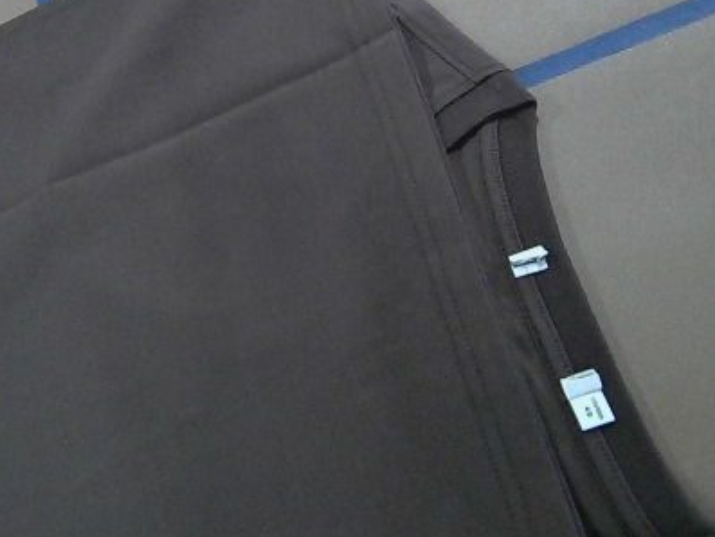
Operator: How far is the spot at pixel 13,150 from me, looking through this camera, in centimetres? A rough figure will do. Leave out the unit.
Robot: 42
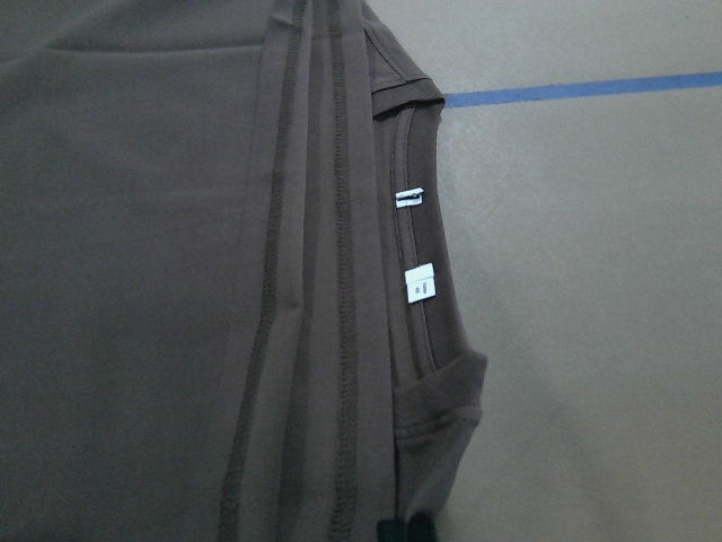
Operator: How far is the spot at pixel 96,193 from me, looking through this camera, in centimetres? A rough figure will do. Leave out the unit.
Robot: 27
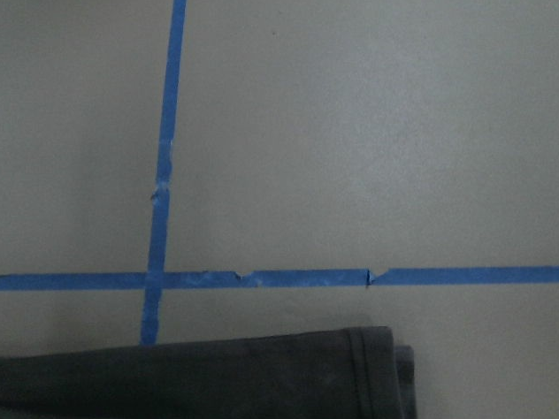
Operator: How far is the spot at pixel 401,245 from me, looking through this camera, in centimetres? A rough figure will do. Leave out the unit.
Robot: 25
